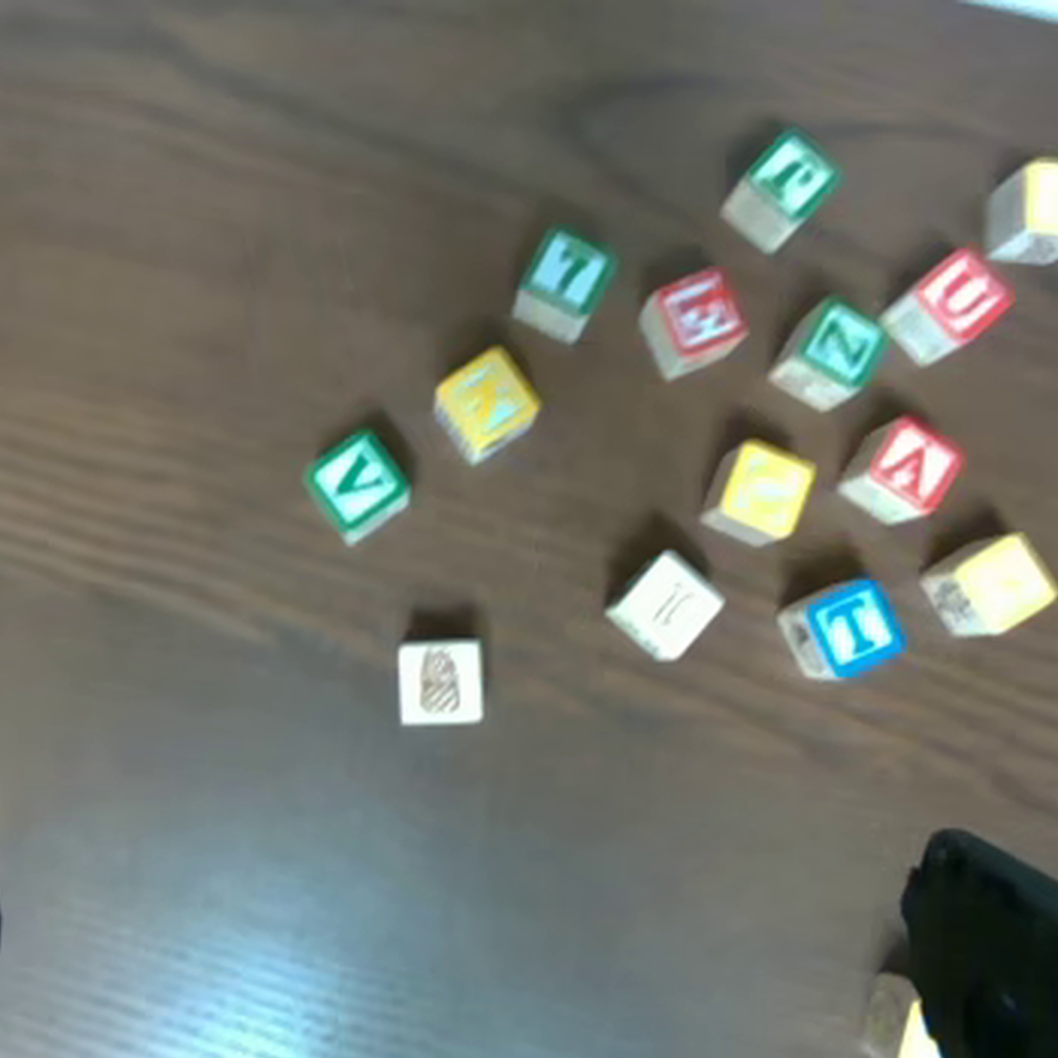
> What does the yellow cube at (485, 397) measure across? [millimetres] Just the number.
35
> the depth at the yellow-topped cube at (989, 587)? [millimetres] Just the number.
379
